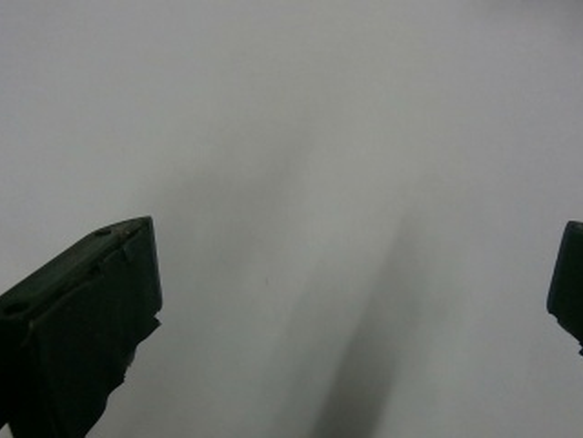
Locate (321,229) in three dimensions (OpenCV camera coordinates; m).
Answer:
(0.013, 0.004, 0.172)

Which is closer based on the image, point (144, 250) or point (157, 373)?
point (144, 250)

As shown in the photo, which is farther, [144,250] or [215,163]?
[215,163]

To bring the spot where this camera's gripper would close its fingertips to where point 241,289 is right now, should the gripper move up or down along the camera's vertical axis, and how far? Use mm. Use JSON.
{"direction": "down", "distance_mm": 21}

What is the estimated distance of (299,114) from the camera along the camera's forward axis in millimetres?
193

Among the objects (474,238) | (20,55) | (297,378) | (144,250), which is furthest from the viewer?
(20,55)

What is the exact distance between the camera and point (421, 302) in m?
0.161

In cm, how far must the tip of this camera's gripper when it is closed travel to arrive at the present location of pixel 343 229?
6.0

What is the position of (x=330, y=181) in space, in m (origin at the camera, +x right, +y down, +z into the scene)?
(0.018, -0.017, 0.180)

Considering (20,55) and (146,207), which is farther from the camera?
(20,55)

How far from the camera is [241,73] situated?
202 mm

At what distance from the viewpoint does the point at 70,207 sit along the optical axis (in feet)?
0.570

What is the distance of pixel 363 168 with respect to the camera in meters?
0.183

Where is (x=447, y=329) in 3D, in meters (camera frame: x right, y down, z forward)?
(0.064, 0.045, 0.157)

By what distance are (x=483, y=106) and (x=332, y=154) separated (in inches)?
3.36

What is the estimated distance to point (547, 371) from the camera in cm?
15.2

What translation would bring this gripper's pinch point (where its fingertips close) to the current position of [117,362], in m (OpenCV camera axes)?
(-0.049, 0.019, -0.038)

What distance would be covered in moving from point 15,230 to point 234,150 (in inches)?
3.77

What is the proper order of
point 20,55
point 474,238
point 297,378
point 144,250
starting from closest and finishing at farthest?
1. point 144,250
2. point 297,378
3. point 474,238
4. point 20,55

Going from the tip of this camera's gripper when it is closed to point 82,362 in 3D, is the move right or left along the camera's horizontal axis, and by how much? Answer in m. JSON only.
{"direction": "left", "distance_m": 0.051}

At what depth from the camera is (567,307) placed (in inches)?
3.12

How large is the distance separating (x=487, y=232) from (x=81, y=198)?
179mm

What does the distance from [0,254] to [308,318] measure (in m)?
0.126

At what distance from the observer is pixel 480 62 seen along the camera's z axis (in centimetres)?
20.8

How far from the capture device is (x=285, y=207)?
17.5cm

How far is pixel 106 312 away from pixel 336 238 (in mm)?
111

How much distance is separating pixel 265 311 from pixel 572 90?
19.9 centimetres
